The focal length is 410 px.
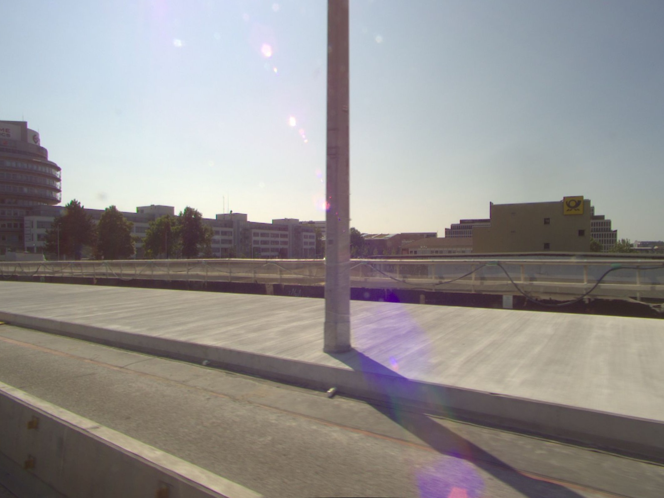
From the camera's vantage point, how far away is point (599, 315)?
27.2 ft

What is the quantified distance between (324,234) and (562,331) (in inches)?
167

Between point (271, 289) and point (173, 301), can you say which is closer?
point (173, 301)

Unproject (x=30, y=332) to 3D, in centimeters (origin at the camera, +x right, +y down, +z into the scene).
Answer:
(-660, 176, 928)

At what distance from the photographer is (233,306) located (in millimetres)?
10532

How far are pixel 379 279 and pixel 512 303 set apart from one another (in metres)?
3.58

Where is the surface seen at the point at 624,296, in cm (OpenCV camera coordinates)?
(606, 94, 811)

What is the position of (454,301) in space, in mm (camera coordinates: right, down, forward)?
(3107, 1287, 10142)

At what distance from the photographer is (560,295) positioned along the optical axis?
8.80 m

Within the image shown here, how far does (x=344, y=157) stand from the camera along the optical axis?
5.67 meters

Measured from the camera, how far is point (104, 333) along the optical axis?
26.7 feet

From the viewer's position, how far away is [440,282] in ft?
34.2

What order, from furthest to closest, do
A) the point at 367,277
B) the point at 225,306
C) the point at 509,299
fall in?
the point at 367,277 → the point at 225,306 → the point at 509,299

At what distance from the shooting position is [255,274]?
47.1 ft

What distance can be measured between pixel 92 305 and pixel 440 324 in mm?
9700

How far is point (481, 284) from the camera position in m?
9.80

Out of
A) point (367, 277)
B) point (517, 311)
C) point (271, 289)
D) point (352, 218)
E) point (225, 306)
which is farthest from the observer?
point (271, 289)

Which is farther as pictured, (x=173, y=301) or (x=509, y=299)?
(x=173, y=301)

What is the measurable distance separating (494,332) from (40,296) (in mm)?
14683

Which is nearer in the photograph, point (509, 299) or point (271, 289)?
point (509, 299)

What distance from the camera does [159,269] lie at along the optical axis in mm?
17604

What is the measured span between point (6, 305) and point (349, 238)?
38.1 feet

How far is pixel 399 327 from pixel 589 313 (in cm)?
453
